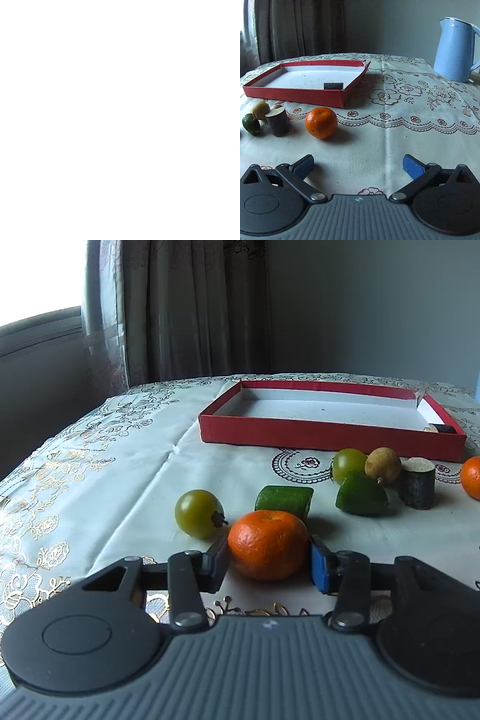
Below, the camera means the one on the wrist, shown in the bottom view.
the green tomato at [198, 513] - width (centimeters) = 3.3
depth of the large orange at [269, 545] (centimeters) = 13.5
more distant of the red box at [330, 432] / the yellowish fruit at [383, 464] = red box
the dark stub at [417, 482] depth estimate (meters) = 0.198
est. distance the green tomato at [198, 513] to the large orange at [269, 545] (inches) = 2.3
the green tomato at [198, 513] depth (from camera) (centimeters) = 17.1
